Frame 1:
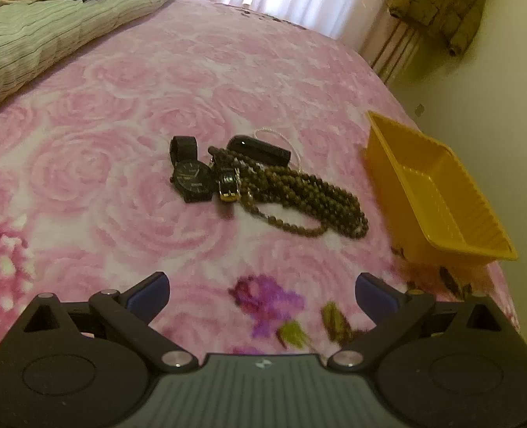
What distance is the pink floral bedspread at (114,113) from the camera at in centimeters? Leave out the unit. 31.4
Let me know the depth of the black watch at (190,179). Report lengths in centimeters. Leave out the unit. 27.1
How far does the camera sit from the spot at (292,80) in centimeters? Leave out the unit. 61.7
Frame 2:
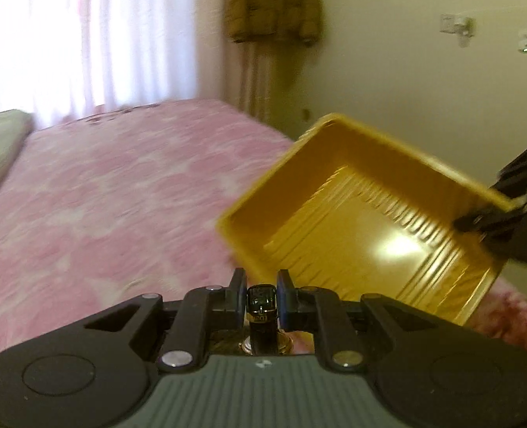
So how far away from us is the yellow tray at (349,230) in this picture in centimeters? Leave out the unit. 33.1
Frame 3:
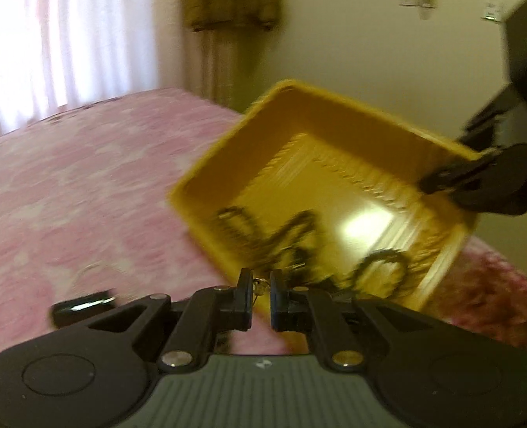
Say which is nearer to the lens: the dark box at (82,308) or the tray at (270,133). dark box
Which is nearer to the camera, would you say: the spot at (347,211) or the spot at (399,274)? spot at (399,274)
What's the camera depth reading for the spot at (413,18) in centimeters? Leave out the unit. 91.6
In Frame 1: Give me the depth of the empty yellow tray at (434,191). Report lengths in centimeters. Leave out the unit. 45.5
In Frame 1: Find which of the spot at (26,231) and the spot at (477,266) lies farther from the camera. spot at (477,266)
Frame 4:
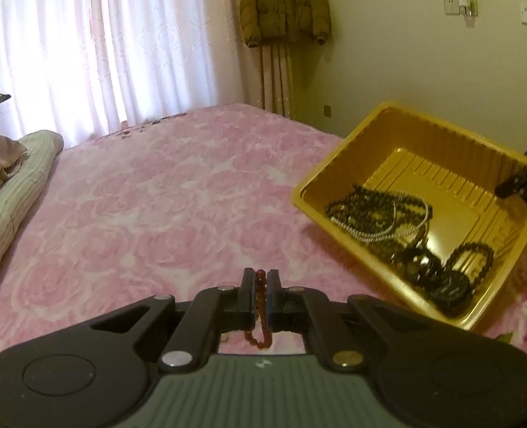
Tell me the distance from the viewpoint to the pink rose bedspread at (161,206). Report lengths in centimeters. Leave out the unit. 52.0
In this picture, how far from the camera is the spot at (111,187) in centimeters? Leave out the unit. 63.4
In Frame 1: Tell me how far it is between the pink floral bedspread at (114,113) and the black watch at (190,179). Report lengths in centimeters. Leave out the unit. 15.4
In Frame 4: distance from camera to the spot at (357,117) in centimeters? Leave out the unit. 175.6
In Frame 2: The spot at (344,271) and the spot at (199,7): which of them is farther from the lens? spot at (199,7)
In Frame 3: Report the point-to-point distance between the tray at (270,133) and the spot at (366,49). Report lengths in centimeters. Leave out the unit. 121.1
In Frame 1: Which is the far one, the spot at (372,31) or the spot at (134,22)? spot at (372,31)
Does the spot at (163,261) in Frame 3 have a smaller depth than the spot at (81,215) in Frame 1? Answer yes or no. no
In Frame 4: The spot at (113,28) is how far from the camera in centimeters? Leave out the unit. 130.9
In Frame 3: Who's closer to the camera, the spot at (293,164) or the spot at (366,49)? spot at (293,164)
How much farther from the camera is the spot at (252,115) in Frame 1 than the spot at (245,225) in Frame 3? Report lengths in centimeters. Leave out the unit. 9.6
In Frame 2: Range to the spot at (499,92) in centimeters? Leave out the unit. 79.4
